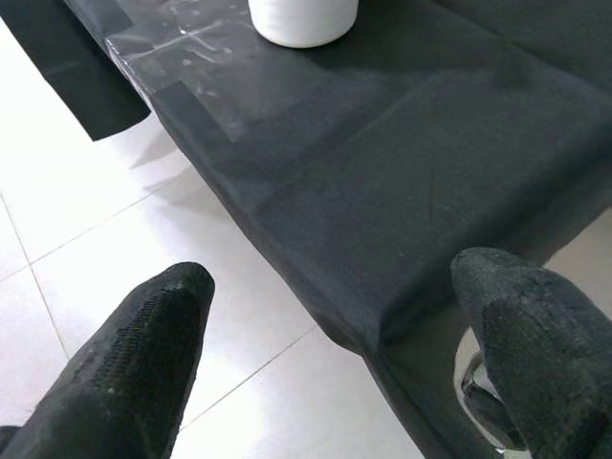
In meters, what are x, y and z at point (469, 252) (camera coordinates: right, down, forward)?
(0.041, 0.007, 0.098)

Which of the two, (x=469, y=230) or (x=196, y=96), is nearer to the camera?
(x=469, y=230)

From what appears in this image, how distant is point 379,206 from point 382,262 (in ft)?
0.104

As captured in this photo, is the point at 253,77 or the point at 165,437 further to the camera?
the point at 253,77

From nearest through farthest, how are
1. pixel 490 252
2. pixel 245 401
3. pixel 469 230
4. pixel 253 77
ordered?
pixel 490 252
pixel 469 230
pixel 253 77
pixel 245 401

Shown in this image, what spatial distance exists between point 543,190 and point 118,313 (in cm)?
20.2

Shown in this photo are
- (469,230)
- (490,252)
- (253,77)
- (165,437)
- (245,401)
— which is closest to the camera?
(165,437)

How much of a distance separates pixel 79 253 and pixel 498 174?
3.754 feet

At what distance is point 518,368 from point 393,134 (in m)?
0.168

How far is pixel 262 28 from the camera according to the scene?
0.856 ft

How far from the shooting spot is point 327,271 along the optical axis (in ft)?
0.617

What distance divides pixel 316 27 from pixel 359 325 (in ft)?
0.606

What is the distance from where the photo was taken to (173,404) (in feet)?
0.231

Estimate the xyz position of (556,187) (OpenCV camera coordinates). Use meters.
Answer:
(0.127, -0.019, 0.197)

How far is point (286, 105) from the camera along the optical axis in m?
0.244

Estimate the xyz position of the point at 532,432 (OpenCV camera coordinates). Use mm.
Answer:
(40, 37, 68)

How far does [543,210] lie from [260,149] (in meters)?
0.158

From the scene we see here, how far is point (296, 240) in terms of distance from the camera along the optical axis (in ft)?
0.653

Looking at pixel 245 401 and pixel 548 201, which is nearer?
pixel 548 201

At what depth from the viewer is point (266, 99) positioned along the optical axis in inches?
9.81

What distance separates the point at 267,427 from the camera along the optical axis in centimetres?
82.5

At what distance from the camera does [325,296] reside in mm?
190

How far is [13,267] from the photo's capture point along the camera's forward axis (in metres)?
1.048
